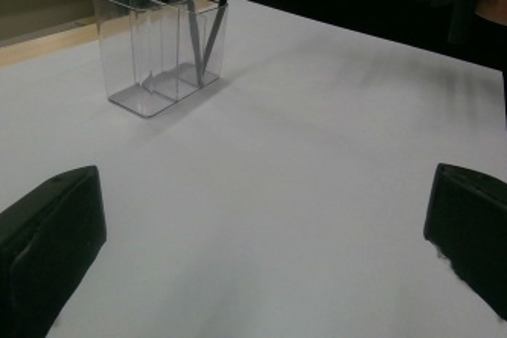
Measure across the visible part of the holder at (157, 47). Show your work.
Actual size ≈ 13.0 cm
Edge pixels: (100, 55), (223, 40)
Size in pixels = √((223 - 100)² + (55 - 40)²) = 124 px
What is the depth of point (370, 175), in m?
0.287
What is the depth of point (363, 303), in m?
0.195
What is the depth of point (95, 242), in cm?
8.3
